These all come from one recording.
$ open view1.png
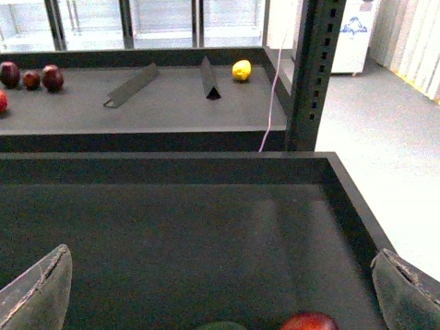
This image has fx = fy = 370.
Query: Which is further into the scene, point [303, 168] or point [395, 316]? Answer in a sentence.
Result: Point [303, 168] is the more distant one.
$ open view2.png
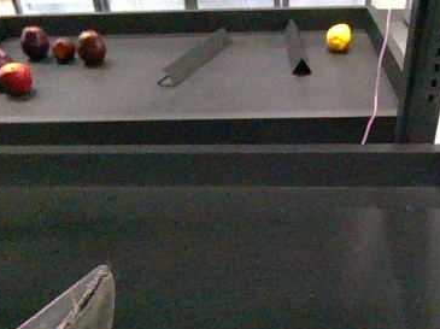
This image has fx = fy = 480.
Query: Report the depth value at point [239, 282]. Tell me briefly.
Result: Close to 63.0 centimeters.
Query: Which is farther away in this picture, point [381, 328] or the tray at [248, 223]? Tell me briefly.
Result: The tray at [248, 223], by depth.
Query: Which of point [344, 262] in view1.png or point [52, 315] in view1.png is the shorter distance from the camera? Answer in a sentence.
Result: It looks like point [52, 315] in view1.png is nearer.
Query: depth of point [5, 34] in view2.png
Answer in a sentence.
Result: It's about 158.1 centimeters away.
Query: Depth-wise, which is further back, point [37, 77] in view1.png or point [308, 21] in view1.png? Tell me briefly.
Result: Point [37, 77] in view1.png, by depth.
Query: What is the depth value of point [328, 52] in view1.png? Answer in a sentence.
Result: Point [328, 52] in view1.png sits about 72.6 centimeters away.
